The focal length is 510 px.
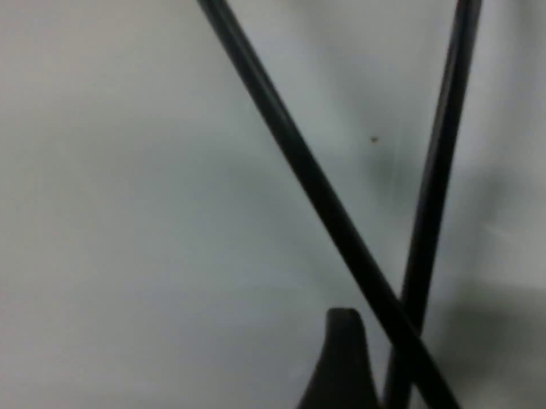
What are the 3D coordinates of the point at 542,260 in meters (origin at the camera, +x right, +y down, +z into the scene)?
(0.072, 0.015, 0.136)

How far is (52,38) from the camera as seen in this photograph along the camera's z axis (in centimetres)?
12.9

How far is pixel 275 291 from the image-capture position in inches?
5.51

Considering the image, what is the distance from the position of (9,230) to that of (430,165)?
112 mm

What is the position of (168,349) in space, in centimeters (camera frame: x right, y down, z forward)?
(-2.9, 4.0, 14.4)

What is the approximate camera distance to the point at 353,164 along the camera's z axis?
5.24 inches

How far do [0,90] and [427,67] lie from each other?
106mm

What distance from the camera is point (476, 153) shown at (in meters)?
0.131

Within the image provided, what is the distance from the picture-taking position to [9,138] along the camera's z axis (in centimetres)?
13.5

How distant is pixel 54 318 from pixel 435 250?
4.14 inches

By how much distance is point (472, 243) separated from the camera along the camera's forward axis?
5.35 inches

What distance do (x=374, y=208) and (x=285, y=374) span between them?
0.173 feet

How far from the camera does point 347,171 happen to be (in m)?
0.134

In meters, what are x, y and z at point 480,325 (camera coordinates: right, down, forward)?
(0.057, 0.033, 0.140)

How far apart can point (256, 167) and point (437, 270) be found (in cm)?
5.6

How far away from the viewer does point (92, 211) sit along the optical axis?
0.451 feet

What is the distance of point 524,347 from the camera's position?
0.141 m
